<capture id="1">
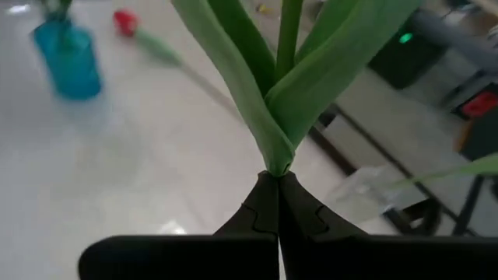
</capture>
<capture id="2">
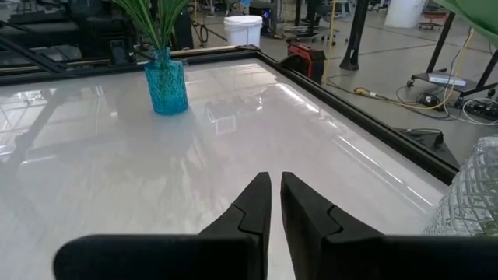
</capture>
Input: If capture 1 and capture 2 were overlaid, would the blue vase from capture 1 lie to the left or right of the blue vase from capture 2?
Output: left
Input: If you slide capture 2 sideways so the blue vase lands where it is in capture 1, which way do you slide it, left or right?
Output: left
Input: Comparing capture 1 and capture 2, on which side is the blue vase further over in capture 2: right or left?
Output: right
